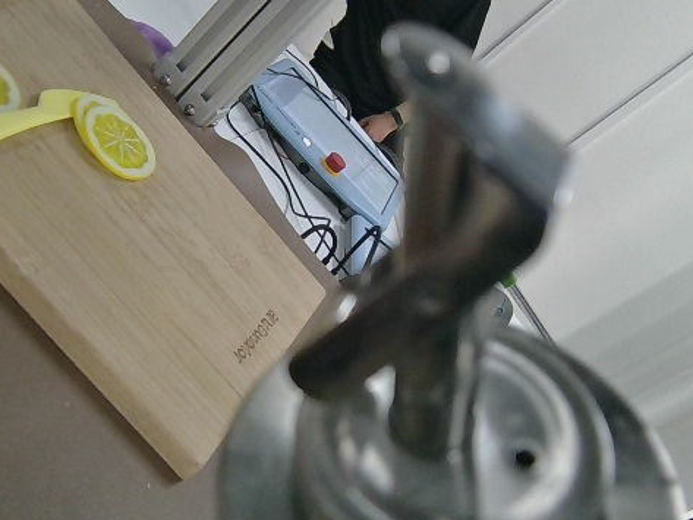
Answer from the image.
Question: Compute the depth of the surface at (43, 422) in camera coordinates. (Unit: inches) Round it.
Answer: The camera sees the surface at (43, 422) at a depth of 13 inches.

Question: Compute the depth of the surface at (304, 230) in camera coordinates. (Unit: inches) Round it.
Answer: The camera sees the surface at (304, 230) at a depth of 35 inches.

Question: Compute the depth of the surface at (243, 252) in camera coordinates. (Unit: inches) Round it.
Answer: The camera sees the surface at (243, 252) at a depth of 20 inches.

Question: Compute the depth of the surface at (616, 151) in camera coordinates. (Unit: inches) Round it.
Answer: The camera sees the surface at (616, 151) at a depth of 92 inches.

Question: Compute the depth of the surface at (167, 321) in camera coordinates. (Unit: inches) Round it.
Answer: The camera sees the surface at (167, 321) at a depth of 16 inches.

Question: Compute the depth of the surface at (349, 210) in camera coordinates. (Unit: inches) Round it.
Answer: The camera sees the surface at (349, 210) at a depth of 38 inches.

